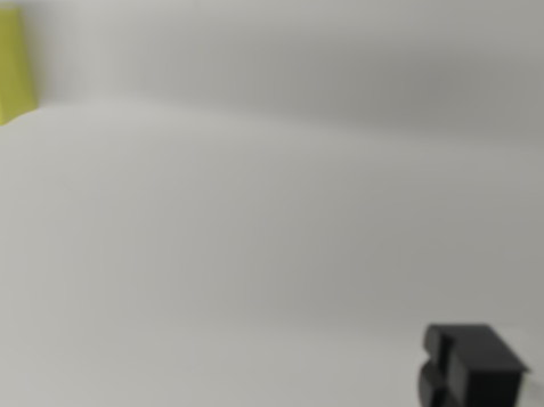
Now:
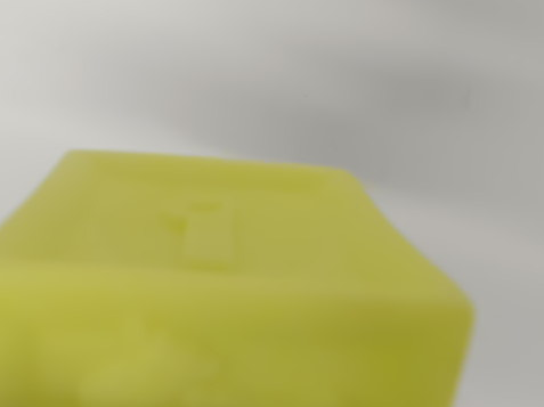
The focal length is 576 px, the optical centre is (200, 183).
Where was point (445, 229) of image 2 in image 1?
[210, 125]
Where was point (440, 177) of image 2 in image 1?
[193, 77]
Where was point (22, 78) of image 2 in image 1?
out of view
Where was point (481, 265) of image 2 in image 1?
[250, 152]
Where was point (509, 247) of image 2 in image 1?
[270, 132]
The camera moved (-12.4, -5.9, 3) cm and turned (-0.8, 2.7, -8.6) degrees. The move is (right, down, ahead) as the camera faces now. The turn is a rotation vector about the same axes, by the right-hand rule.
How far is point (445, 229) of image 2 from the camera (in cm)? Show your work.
Same point in image 1: (210, 125)
Lens distortion: small
Corrected for the turn = (210, 125) rotated by (0.8, -2.7, 8.6) degrees = (192, 117)
Shift in x = 192 − 445 = -253 px
Pixels from centre = 192 − 200 = -8 px
Depth = (focal length × move right − pixels from centre × move ahead) ÷ shift = (576 × (-12.4) − (-8) × 3) ÷ (-253) = (-7142.4 − (-24)) ÷ (-253) = -7118.4 ÷ (-253) = 28.1 cm
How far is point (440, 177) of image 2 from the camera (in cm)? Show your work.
Same point in image 1: (193, 77)
Lens distortion: small
Corrected for the turn = (193, 77) rotated by (0.8, -2.7, 8.6) degrees = (182, 67)
Shift in x = 182 − 440 = -258 px
Pixels from centre = 182 − 200 = -18 px
Depth = (focal length × move right − pixels from centre × move ahead) ÷ shift = (576 × (-12.4) − (-18) × 3) ÷ (-258) = (-7142.4 − (-54)) ÷ (-258) = -7088.4 ÷ (-258) = 27.5 cm
